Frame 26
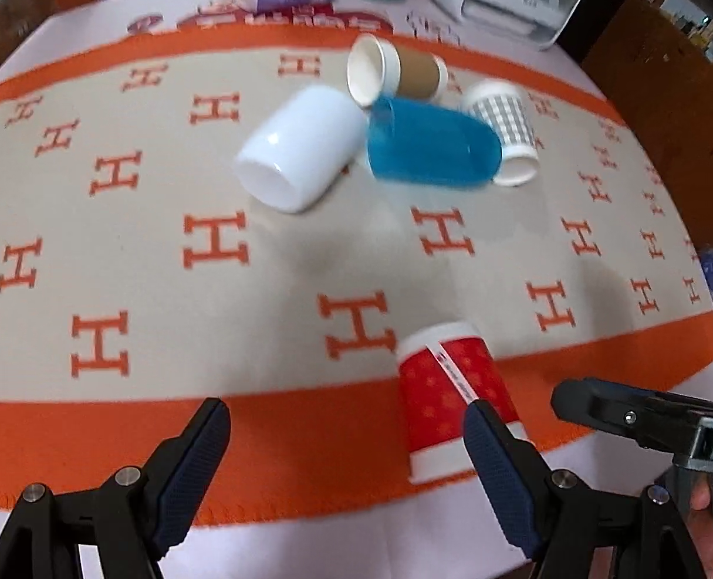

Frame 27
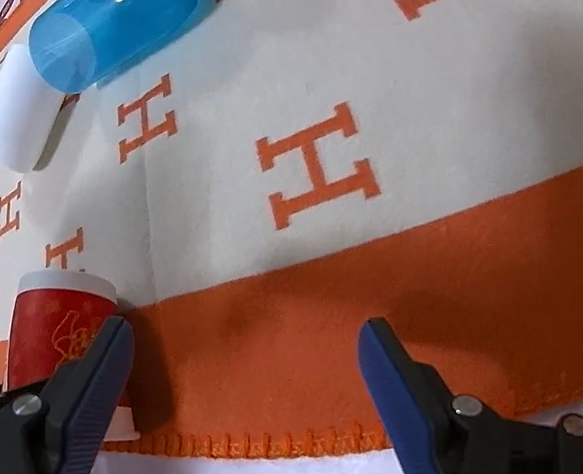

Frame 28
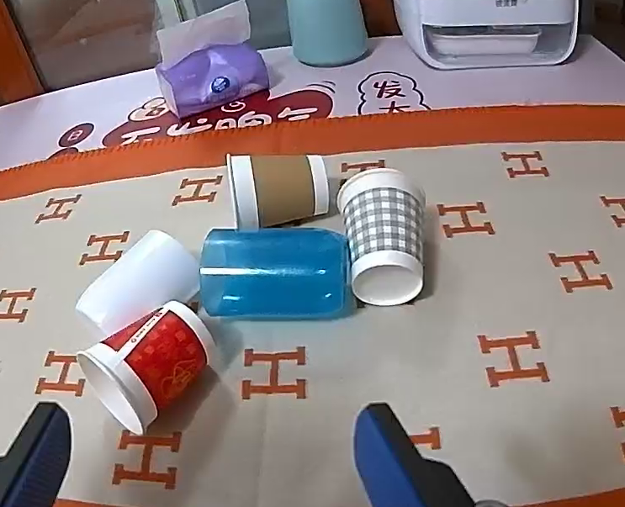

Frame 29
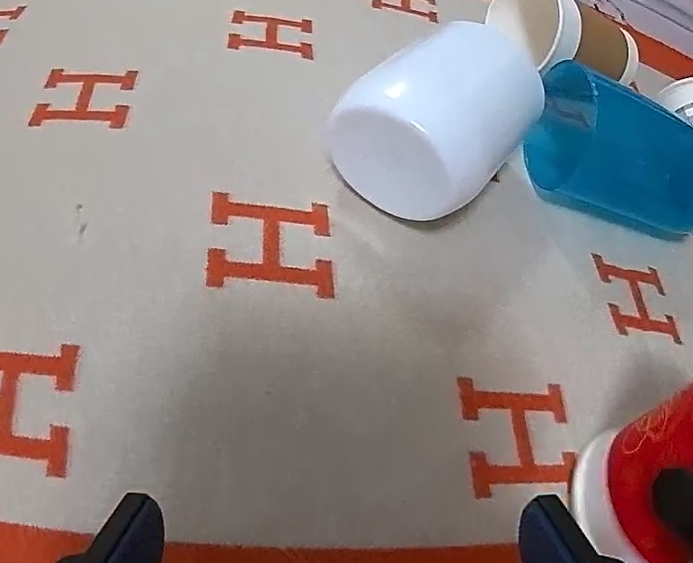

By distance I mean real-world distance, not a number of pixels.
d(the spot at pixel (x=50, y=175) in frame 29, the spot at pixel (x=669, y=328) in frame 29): 28 centimeters
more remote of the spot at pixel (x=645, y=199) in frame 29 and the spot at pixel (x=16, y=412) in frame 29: The spot at pixel (x=645, y=199) in frame 29
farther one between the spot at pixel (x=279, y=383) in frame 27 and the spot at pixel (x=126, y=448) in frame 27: The spot at pixel (x=126, y=448) in frame 27
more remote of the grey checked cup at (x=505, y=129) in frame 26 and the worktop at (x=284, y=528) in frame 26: The grey checked cup
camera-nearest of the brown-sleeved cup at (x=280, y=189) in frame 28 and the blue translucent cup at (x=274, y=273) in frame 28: The blue translucent cup
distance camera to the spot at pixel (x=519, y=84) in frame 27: 13 centimeters
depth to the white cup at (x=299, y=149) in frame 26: 22 centimeters
